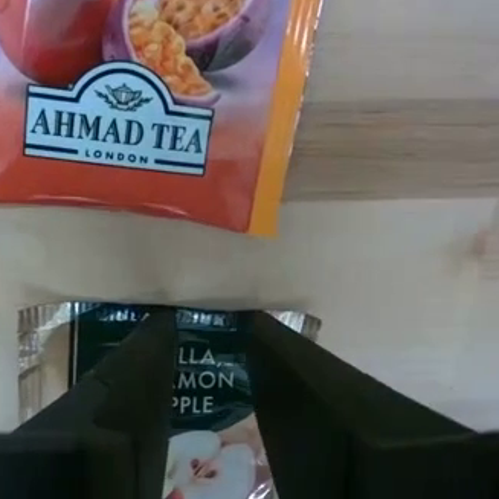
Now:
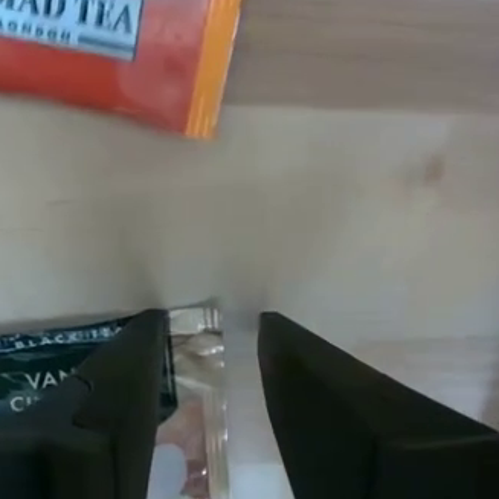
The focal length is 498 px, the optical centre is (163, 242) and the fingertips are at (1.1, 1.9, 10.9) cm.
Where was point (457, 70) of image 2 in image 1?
[497, 160]
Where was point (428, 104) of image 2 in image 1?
[471, 190]
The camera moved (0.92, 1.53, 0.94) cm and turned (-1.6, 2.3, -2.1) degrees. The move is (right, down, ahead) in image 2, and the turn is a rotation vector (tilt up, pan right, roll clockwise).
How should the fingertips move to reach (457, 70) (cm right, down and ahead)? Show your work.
Match in image 1: (497, 160)
Lens distortion: small
Without the rotation = (497, 160) rotated by (1.6, -2.3, 2.1) degrees = (473, 160)
Disparity in y = 160 - 70 = 90 px
Pixels from centre = 160 - 242 = -82 px
Depth = (focal length × move down - pixels from centre × move ahead) / disparity = (498 × 1.53 - (-82) × 0.94) / 90 = (761.94 - (-77.08)) / 90 = 839.02 / 90 = 9.3 cm
Right of the camera = (x - centre x) × depth / focal length = (457 - 163) × 9.3 / 498 = 5.5 cm
Down from the camera = (y - centre y) × depth / focal length = (70 - 242) × 9.3 / 498 = -3.2 cm
From the fingertips = (right, down, depth) - fingertips = (5.5, -3.2, 9.3) - (1.1, 1.9, 10.9) = (4.4, -5.1, -1.6) cm
Would the fingertips close on that exact spot? no
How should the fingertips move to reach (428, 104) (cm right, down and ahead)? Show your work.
Match in image 1: (471, 190)
Lens distortion: small
Without the rotation = (471, 190) rotated by (1.6, -2.3, 2.1) degrees = (447, 188)
Disparity in y = 188 - 104 = 84 px
Pixels from centre = 188 - 242 = -54 px
Depth = (focal length × move down - pixels from centre × move ahead) / disparity = (498 × 1.53 - (-54) × 0.94) / 84 = (761.94 - (-50.76)) / 84 = 812.7 / 84 = 9.7 cm
Right of the camera = (x - centre x) × depth / focal length = (428 - 163) × 9.7 / 498 = 5.2 cm
Down from the camera = (y - centre y) × depth / focal length = (104 - 242) × 9.7 / 498 = -2.7 cm
From the fingertips = (right, down, depth) - fingertips = (5.2, -2.7, 9.7) - (1.1, 1.9, 10.9) = (4.1, -4.6, -1.2) cm
Would the fingertips close on that exact spot? no
